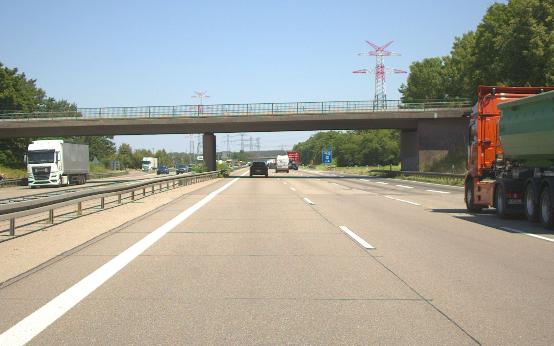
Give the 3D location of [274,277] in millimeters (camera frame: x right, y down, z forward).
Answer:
(-4, 1405, 12958)

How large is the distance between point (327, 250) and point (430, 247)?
210cm

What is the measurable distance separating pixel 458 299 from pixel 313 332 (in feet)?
9.19

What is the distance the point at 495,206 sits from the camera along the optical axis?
28477mm

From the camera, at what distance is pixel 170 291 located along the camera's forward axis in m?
11.5

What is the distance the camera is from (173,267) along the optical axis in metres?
14.2

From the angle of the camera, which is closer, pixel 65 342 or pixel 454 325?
pixel 65 342

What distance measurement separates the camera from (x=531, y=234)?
21.1m

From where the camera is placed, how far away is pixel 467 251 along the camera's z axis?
1697cm

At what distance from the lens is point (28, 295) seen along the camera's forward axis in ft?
36.5

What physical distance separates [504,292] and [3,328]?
5.86m

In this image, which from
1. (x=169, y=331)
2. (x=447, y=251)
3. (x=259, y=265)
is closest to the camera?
(x=169, y=331)

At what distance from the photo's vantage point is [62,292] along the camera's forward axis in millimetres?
11372

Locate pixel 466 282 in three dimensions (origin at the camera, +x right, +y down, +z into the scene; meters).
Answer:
(2.42, 1.43, 12.49)

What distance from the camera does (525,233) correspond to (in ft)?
69.6

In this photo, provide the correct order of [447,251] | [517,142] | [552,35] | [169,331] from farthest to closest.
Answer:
[552,35]
[517,142]
[447,251]
[169,331]

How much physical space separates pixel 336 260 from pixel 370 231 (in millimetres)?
6557

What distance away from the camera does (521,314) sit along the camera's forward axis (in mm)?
10066

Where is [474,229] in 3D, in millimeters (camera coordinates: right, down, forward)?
(4525, 1366, 22477)

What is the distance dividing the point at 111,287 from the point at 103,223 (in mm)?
12161

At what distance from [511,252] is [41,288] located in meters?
8.39

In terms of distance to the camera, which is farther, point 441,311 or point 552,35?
point 552,35

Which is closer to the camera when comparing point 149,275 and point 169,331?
point 169,331
